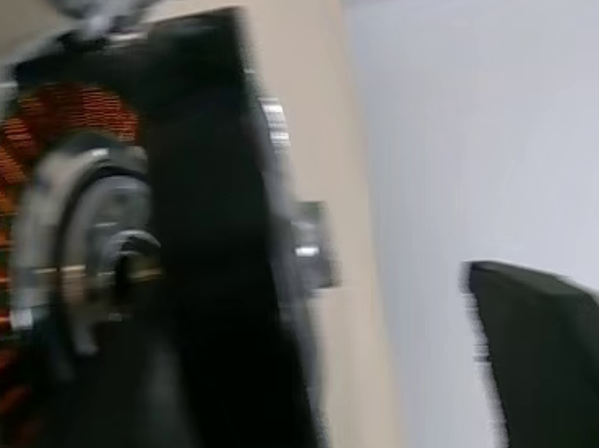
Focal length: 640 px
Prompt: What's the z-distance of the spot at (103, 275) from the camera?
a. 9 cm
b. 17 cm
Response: a

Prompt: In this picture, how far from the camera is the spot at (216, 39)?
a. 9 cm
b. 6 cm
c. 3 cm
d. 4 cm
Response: a

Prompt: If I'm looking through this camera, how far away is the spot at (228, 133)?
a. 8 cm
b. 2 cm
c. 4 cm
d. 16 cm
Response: a

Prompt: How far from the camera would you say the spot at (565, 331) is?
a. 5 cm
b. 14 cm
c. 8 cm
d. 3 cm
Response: c

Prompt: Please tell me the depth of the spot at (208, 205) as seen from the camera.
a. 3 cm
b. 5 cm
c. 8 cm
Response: c

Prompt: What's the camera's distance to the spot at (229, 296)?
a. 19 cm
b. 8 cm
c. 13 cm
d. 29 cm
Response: b

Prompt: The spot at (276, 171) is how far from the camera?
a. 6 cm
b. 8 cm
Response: b

